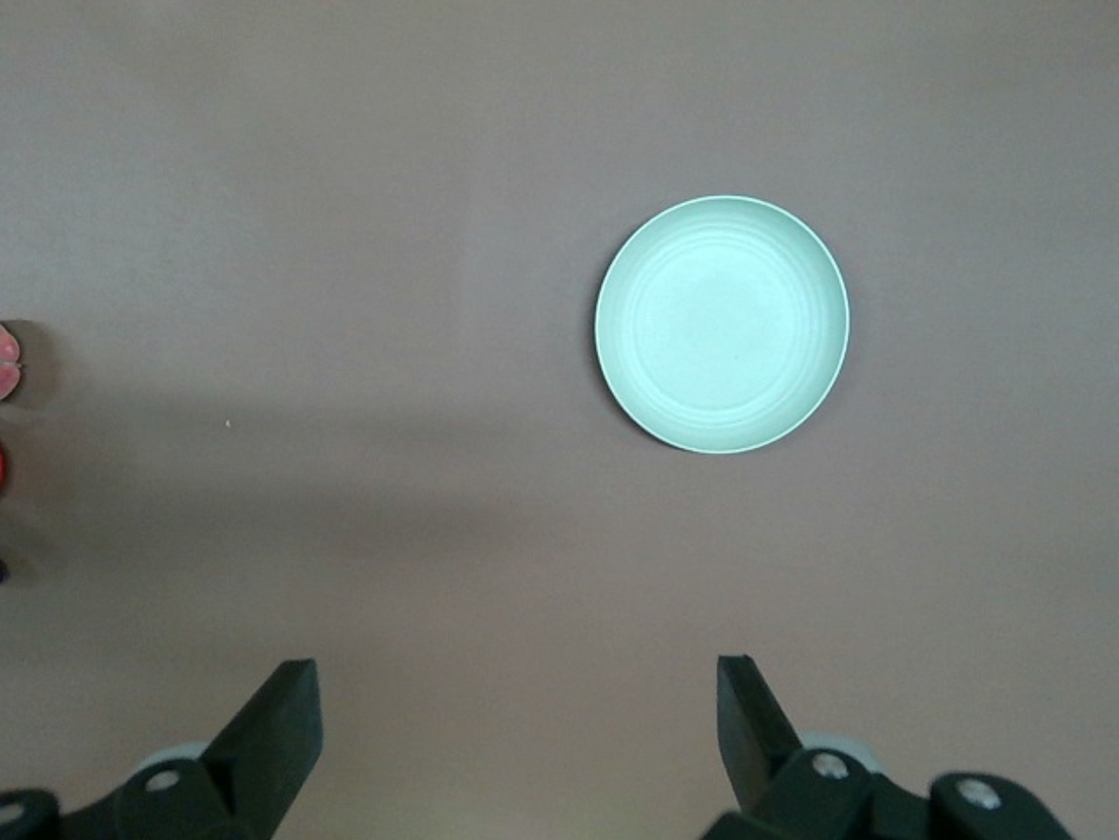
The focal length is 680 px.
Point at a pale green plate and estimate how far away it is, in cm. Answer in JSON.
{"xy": [721, 315], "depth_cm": 60.3}
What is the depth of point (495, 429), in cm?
62.0
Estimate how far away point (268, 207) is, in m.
0.592
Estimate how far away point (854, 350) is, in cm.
61.1
